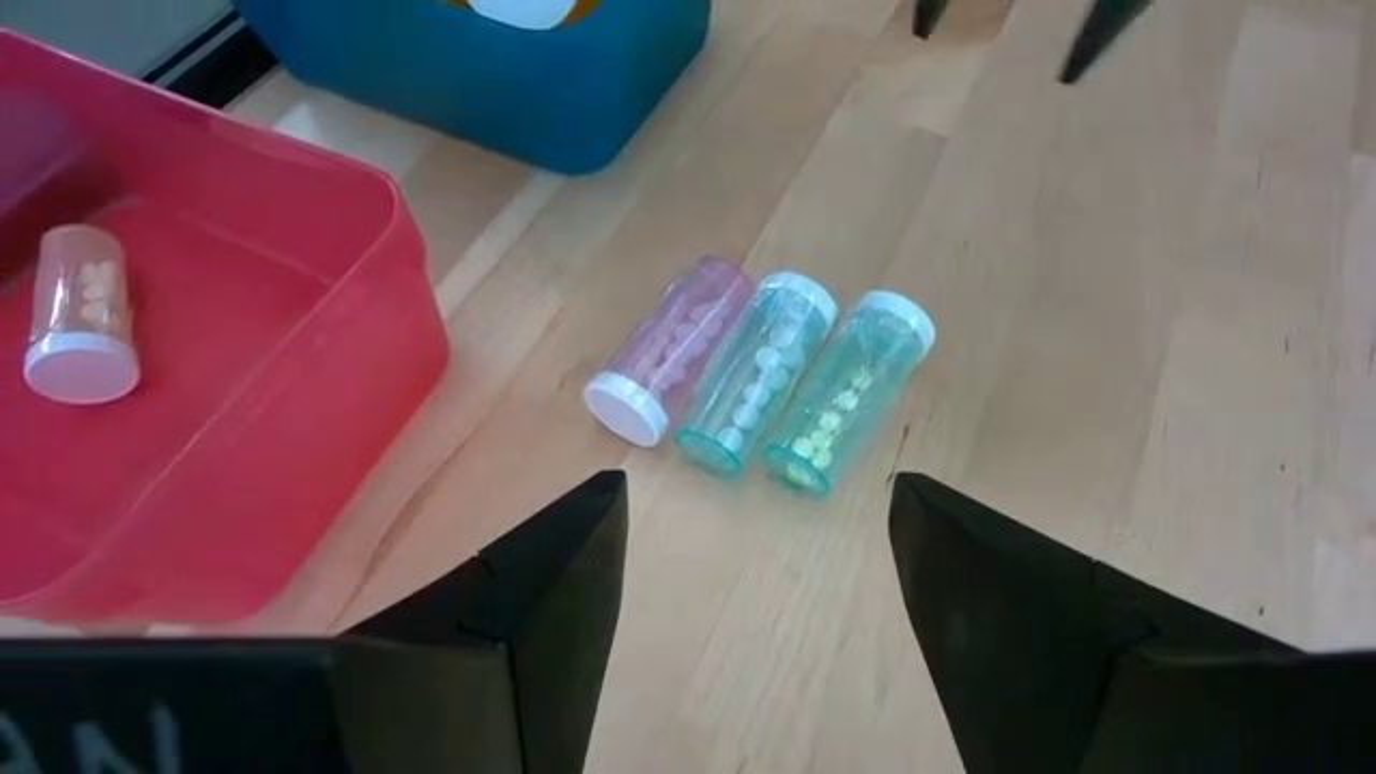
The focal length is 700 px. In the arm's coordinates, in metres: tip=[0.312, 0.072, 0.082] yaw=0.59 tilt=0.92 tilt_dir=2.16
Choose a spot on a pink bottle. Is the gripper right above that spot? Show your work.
Pink bottle: at (82, 321)
Going straight down, the gripper lands at: (733, 653)
Offset right in the image: about -0.205 m
Offset up in the image: about 0.095 m
Image right, in the arm's axes = (cos(yaw), sin(yaw)) = (cos(0.59), sin(0.59)) = (0.831, 0.556)
Image up, in the arm's axes = (-sin(yaw), cos(yaw)) = (-0.556, 0.831)
Move = offset right * image right + offset up * image up = -0.205 * (0.831, 0.556) + 0.095 * (-0.556, 0.831) = (-0.223, -0.035) m
New position = tip + move = (0.312, 0.072) + (-0.223, -0.035) = (0.089, 0.037) m
Length of the move = sqrt((-0.223)^2 + (-0.035)^2) = 0.226 m
Lined up (within 0.02 m)? 0.226 >= 0.02, so no
